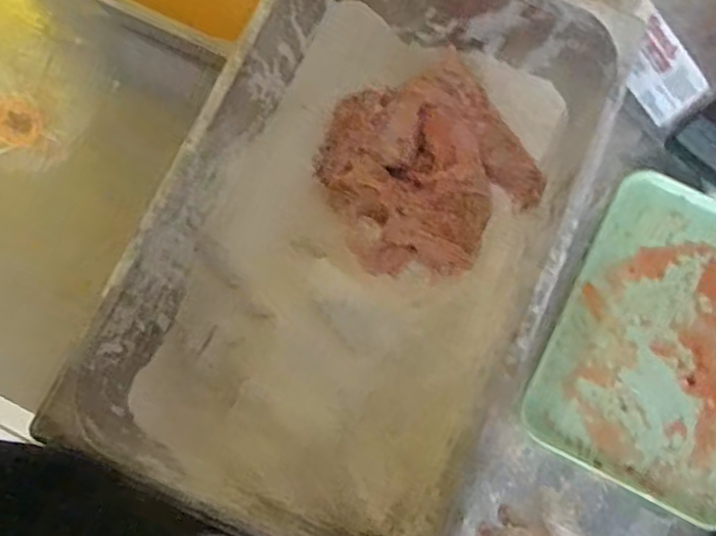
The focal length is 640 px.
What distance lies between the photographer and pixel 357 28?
696 mm

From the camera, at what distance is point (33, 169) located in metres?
0.694

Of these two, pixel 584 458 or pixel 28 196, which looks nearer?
pixel 584 458

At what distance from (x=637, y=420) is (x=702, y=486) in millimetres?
80

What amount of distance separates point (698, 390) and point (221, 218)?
1.610 ft

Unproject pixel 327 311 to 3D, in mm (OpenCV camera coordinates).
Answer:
(-27, 40, 585)

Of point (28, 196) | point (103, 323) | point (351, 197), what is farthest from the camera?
point (28, 196)

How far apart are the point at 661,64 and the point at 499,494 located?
452 millimetres

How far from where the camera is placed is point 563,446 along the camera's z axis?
0.613 m

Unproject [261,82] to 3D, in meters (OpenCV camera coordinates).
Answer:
(-0.091, -0.176, 0.617)

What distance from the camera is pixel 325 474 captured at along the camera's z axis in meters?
0.562

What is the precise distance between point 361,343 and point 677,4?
458 mm

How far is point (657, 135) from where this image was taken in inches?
26.48

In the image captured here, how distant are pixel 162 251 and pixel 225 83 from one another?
0.153 meters

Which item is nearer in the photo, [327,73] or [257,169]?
[257,169]

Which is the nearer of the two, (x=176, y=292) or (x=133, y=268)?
(x=133, y=268)

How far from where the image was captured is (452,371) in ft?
1.897

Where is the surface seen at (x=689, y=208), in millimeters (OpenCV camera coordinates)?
(341, -61, 663)

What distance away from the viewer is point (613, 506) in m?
0.591

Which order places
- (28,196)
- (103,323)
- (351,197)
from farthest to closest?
1. (28,196)
2. (351,197)
3. (103,323)

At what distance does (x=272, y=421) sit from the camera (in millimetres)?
571

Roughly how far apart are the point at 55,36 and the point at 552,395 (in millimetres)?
660

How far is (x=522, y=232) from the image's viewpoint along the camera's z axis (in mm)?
630
